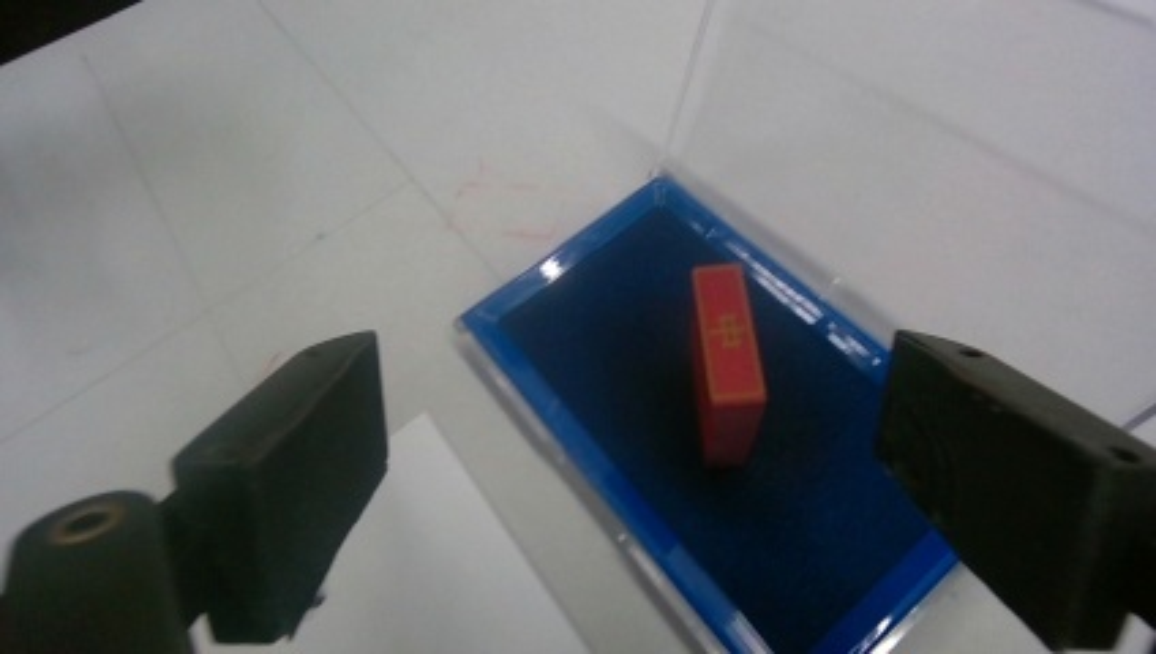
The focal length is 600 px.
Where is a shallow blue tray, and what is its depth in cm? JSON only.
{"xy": [792, 543], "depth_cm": 13.7}
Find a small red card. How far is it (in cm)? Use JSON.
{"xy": [729, 363], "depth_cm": 11.8}
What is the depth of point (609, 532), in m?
0.16
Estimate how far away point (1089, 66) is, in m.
0.21
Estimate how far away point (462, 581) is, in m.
0.16
